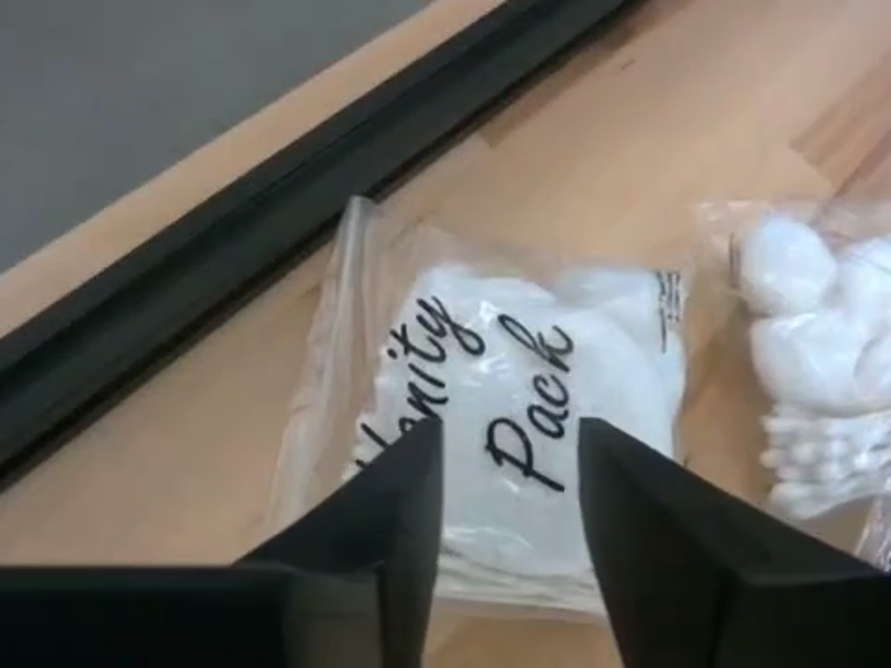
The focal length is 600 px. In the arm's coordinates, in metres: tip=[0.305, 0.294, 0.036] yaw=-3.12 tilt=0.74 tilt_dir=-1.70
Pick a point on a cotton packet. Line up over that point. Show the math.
Cotton packet: pixel (871, 372)
Where the gripper would land: (494, 469)
Gap right in the image ≈ 0.097 m
Gap up in the image ≈ 0.025 m
Image right, in the arm's axes = (cos(yaw), sin(yaw)) = (cos(-3.12), sin(-3.12)) = (-1.000, -0.022)
Image up, in the arm's axes = (-sin(yaw), cos(yaw)) = (0.022, -1.000)
Move = gap right × image right + gap up × image up = 0.097 × (-1.000, -0.022) + 0.025 × (0.022, -1.000) = (-0.096, -0.027) m
Target = tip + move = (0.305, 0.294) + (-0.096, -0.027) = (0.209, 0.267) m
Distance to move = √((-0.096)² + (-0.027)²) = 0.100 m
Lined up already (within 0.02 m)? 0.100 ≥ 0.02, so no
